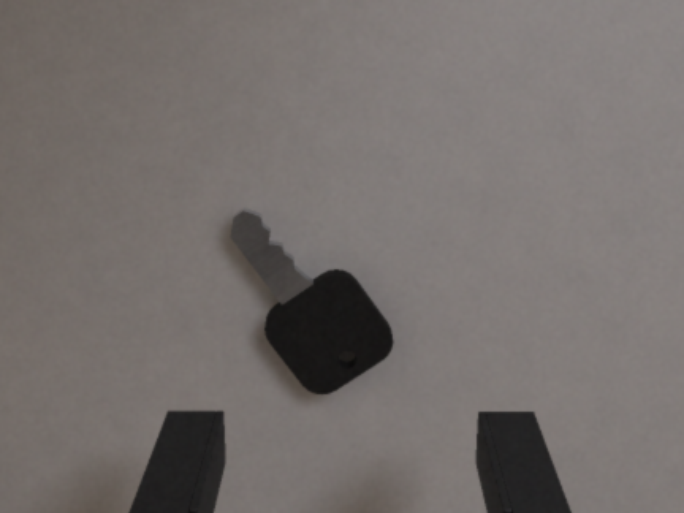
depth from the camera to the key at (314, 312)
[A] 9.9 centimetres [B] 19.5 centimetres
B

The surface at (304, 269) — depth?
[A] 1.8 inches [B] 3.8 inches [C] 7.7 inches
C

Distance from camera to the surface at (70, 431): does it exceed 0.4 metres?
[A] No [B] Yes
A

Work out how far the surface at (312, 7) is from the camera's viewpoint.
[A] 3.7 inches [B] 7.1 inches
B

